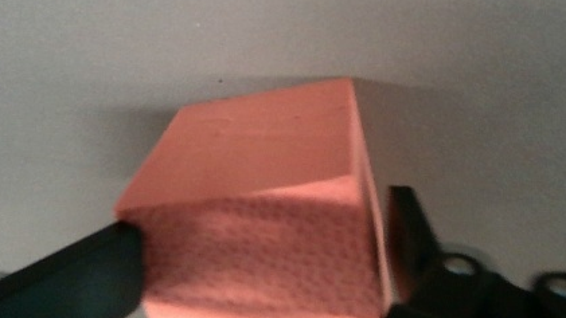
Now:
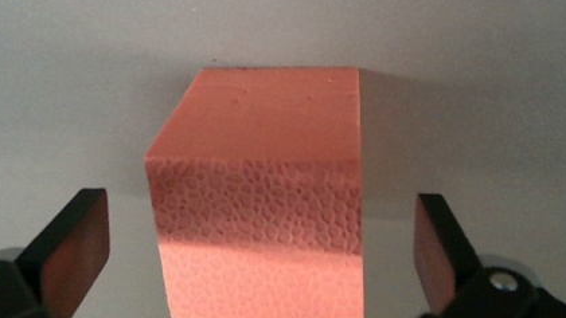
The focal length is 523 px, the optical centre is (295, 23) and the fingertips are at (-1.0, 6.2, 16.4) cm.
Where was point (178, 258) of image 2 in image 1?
out of view
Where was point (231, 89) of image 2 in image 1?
[213, 121]
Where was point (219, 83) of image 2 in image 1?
[201, 118]
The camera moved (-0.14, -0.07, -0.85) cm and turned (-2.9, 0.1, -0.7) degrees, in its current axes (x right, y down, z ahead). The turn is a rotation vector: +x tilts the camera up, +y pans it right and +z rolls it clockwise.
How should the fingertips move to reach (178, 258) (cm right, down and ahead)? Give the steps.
In image 1: out of view, so can't triangulate
Estimated depth: about 15.1 cm
Right of the camera = (x - centre x) * depth / focal length = (178 - 295) * 15.1 / 523 = -3.4 cm
Down from the camera = (y - centre y) * depth / focal length = (258 - 23) * 15.1 / 523 = 6.8 cm
From the fingertips = (right, down, depth) - fingertips = (-3.4, 6.8, 15.1) - (-1.0, 6.2, 16.4) = (-2.4, 0.6, -1.3) cm
Between the fingers? maybe
